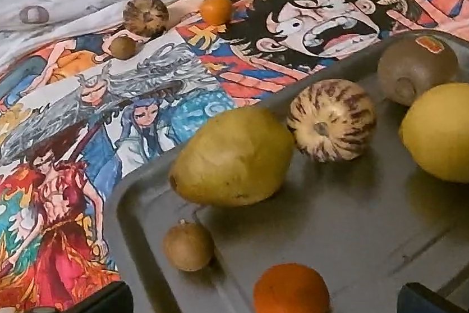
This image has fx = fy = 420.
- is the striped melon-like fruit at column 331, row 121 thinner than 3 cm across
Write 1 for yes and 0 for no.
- 0
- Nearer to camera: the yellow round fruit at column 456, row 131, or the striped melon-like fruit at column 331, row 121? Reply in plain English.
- Between the yellow round fruit at column 456, row 131 and the striped melon-like fruit at column 331, row 121, the one that comes first in depth is the yellow round fruit.
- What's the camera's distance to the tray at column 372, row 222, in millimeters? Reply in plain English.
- The tray at column 372, row 222 lies at roughly 221 mm from the camera.
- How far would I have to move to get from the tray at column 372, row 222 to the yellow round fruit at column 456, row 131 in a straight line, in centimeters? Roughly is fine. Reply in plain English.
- The distance of the tray at column 372, row 222 from the yellow round fruit at column 456, row 131 is about 7 cm.
